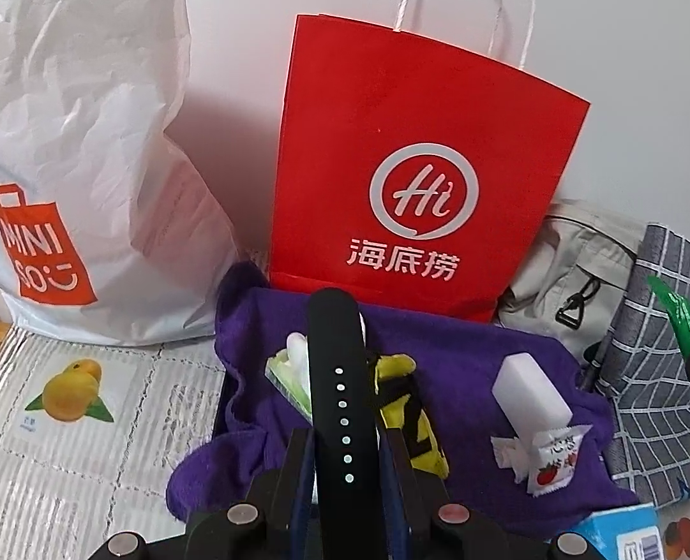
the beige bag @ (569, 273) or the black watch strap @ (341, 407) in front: the black watch strap
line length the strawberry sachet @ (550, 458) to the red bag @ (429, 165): 10.1 inches
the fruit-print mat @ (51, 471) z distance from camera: 8.3 inches
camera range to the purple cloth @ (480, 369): 14.5 inches
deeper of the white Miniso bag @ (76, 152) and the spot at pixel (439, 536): the white Miniso bag @ (76, 152)
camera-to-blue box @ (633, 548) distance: 7.3 inches
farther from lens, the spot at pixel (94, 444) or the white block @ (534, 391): the white block @ (534, 391)
